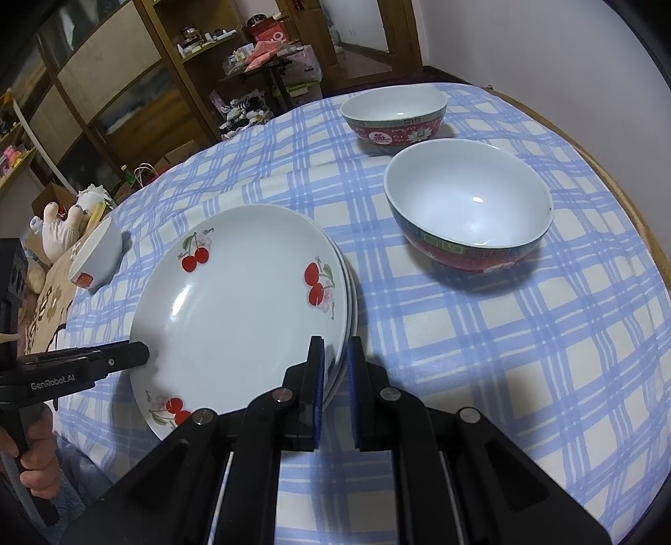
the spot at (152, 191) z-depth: 0.399 m
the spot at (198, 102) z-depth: 0.965 m
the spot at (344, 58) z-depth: 1.400 m
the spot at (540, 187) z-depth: 0.121 m
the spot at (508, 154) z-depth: 0.142 m
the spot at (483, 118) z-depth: 0.248 m
